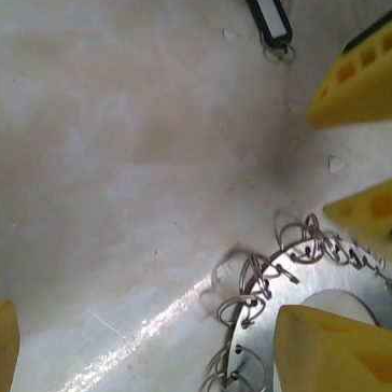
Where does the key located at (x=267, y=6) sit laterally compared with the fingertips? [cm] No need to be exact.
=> 7cm right
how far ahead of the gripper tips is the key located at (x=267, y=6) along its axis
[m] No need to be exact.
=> 0.19m
